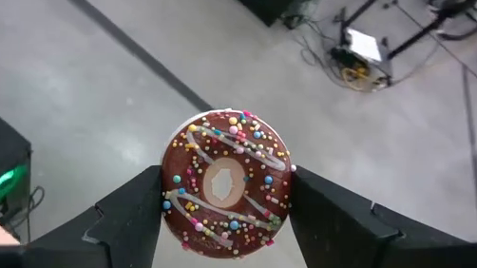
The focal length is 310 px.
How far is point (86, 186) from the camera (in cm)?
122.3
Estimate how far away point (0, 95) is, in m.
1.246
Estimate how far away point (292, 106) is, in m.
1.939
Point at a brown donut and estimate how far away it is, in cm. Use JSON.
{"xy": [224, 215], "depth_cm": 9.6}
